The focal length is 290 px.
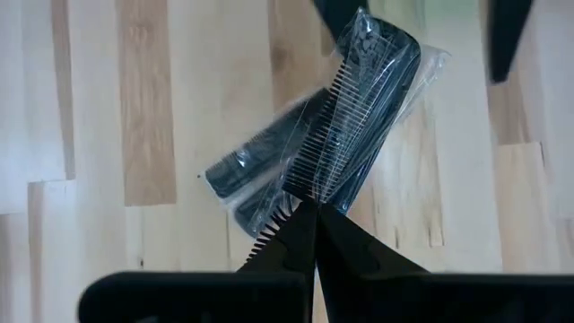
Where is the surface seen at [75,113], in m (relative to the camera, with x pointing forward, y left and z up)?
(0.254, 0.186, 0.043)

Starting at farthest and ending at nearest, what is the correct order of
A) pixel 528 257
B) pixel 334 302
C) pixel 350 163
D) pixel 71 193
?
pixel 71 193, pixel 528 257, pixel 350 163, pixel 334 302

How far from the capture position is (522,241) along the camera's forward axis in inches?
9.10

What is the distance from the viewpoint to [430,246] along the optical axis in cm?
23.5

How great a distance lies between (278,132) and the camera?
24.4cm

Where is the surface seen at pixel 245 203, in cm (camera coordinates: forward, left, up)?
(24.3, 3.5, -3.4)

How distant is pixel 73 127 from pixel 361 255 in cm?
28.2

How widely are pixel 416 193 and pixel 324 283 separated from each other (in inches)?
6.92

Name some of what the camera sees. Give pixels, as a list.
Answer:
- clear-wrapped black comb (353, 117)

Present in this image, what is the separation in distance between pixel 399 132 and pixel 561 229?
148 mm

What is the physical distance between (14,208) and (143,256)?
0.12 metres

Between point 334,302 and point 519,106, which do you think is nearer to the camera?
point 334,302

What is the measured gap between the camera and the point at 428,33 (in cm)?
24.1

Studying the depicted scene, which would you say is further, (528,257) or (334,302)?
(528,257)

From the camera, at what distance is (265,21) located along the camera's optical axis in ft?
0.81

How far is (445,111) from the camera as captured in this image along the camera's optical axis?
0.780 feet

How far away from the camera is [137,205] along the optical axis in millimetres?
248

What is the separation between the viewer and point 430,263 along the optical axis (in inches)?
9.23
